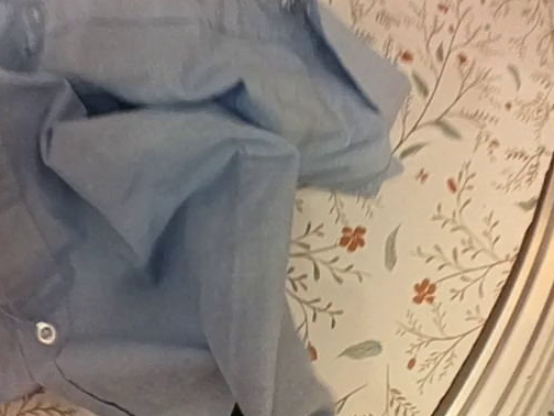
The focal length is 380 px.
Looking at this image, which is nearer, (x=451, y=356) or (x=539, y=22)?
(x=451, y=356)

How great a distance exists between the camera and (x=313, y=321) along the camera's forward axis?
0.227 metres

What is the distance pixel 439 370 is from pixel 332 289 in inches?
3.86

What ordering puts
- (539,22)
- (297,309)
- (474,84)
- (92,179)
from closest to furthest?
1. (92,179)
2. (297,309)
3. (474,84)
4. (539,22)

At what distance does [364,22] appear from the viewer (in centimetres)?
27.4

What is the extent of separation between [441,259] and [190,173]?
0.606 feet

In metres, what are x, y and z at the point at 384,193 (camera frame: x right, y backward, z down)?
(0.073, -0.247, -0.010)

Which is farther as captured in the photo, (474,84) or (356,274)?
(474,84)

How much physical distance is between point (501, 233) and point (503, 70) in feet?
0.491

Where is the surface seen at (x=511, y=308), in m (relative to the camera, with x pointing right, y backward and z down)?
(0.177, -0.239, 0.076)

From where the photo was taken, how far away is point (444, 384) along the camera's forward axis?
22.5 centimetres

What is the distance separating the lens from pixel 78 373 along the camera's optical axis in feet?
0.529

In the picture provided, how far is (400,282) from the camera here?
236 mm

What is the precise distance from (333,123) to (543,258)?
209 mm

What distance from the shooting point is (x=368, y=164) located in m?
0.221

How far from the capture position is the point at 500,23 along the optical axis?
29.4cm

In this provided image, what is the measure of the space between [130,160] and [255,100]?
0.059 m

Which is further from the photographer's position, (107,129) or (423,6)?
(423,6)

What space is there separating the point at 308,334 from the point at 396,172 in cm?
12.3

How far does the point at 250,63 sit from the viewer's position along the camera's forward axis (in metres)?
0.168

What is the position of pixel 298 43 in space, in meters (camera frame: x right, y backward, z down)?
(0.013, -0.205, -0.096)

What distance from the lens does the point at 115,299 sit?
0.162 metres

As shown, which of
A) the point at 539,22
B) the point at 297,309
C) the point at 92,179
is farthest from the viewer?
the point at 539,22
